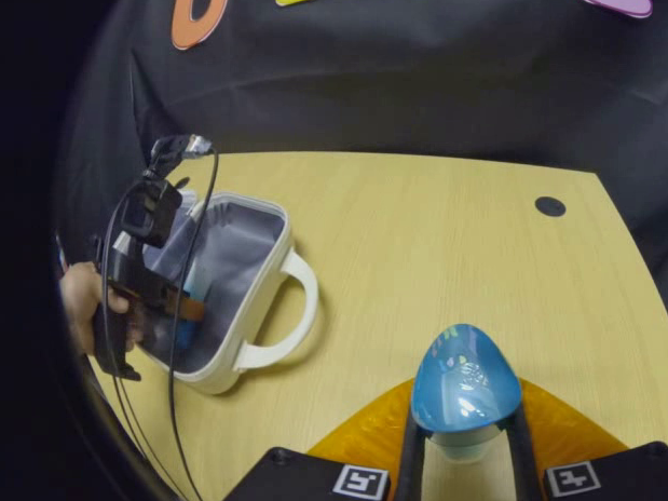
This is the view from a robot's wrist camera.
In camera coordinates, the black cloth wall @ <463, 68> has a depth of 46.2 centimetres.
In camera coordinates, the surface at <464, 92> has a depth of 49.5 centimetres.
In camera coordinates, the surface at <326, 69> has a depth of 57.0 centimetres.
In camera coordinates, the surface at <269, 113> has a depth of 71.0 centimetres.
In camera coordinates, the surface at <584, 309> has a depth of 31.5 centimetres.
